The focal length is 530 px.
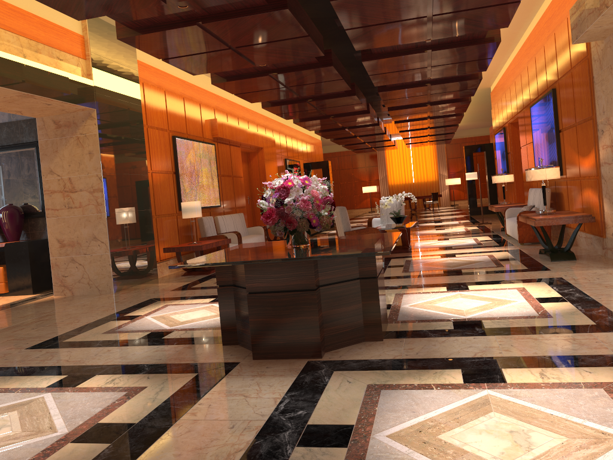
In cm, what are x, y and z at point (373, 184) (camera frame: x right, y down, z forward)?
(392, -145, 3119)

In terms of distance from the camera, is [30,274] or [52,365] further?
[30,274]

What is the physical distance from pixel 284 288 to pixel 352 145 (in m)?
19.8

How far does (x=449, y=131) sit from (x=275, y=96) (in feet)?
39.6

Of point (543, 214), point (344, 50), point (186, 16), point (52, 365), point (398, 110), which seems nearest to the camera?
point (52, 365)

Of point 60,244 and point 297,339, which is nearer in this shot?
point 297,339

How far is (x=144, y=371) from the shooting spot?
3855 millimetres

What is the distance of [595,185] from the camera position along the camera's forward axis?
7.13 m

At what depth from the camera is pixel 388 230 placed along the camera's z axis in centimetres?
936

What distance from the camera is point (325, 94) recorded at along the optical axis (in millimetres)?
11623

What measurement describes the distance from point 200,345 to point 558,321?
288cm

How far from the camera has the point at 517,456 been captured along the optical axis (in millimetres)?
2195

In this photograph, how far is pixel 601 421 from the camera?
2.42 metres

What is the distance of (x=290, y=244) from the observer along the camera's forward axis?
4.72 metres

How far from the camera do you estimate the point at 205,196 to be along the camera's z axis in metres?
11.4

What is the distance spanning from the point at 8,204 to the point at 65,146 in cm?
213

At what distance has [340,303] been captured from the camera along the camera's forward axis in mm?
3983

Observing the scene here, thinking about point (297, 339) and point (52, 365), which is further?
point (52, 365)

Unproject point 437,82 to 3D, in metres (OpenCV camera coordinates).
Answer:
(2.77, -2.67, 11.19)

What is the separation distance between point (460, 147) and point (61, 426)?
2926 cm

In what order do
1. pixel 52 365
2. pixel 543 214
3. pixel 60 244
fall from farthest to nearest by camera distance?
pixel 60 244 → pixel 543 214 → pixel 52 365

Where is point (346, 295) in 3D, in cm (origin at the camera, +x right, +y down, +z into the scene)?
(30, 66, 401)

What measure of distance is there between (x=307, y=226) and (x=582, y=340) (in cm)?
213
